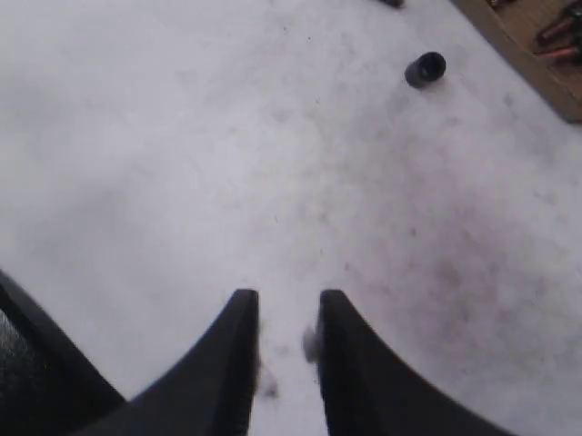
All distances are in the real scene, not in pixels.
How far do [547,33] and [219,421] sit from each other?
307 mm

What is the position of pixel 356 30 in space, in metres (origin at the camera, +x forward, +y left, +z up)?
(0.297, -0.043, 0.112)

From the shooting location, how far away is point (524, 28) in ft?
0.947

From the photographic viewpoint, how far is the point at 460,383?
0.332m

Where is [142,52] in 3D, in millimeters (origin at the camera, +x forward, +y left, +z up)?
(308, 103, 101)

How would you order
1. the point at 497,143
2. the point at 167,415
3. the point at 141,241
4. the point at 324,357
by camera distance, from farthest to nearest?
the point at 141,241
the point at 497,143
the point at 324,357
the point at 167,415

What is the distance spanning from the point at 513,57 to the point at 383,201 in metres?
0.121

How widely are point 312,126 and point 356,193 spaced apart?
56 millimetres

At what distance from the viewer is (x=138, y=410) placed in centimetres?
6.5

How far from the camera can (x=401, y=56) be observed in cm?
29.8

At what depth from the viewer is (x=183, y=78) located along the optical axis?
0.309 meters

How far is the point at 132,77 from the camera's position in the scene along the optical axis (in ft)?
1.021

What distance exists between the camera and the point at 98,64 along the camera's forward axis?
31.1 cm

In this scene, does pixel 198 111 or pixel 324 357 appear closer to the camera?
pixel 324 357

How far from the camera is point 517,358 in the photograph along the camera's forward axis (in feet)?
1.071

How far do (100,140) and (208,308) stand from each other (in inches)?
5.70

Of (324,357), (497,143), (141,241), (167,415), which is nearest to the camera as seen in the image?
(167,415)

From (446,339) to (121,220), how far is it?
0.253 metres

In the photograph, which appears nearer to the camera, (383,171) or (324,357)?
(324,357)

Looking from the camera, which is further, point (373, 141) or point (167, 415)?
point (373, 141)

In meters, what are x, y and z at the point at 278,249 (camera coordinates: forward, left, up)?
(0.323, 0.009, -0.037)

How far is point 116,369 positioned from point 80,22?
0.836 ft

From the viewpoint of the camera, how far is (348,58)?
300 mm
